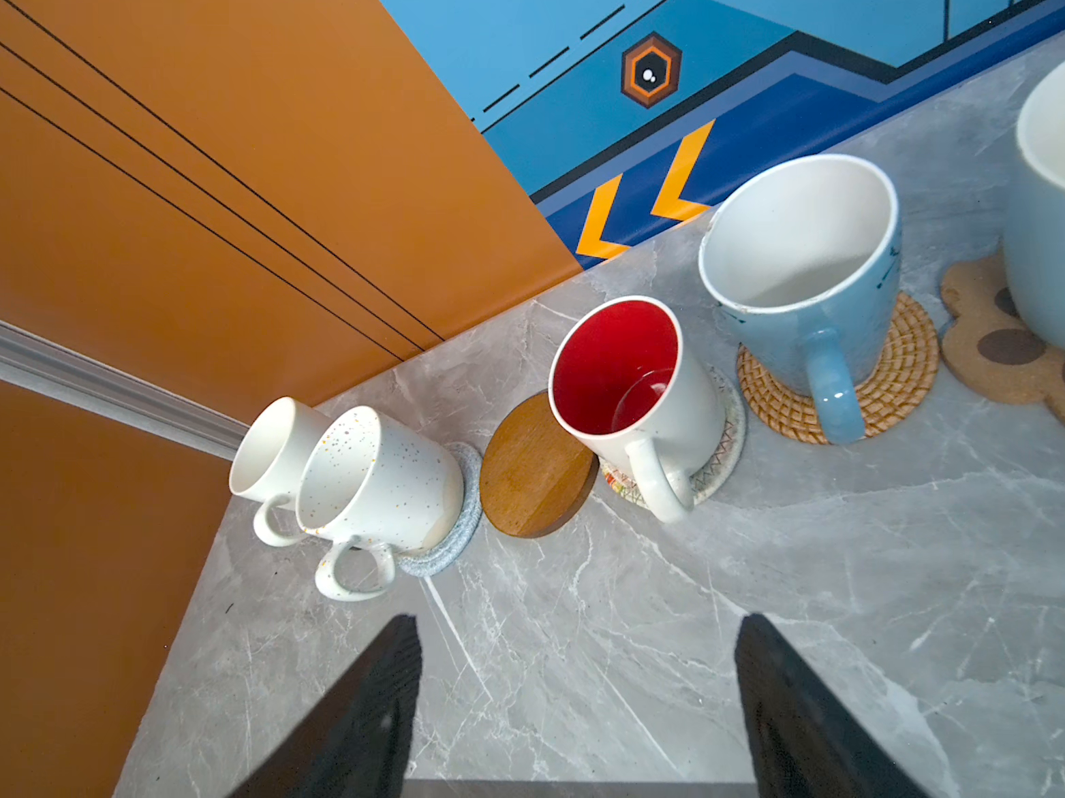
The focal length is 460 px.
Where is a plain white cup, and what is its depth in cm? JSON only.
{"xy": [379, 501], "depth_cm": 31.3}
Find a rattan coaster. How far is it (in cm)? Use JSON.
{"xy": [901, 379], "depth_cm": 25.0}
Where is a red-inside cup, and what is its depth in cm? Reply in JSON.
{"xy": [615, 362], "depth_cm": 30.3}
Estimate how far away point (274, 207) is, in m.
0.42
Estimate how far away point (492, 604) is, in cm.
32.9
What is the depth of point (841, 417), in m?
0.18
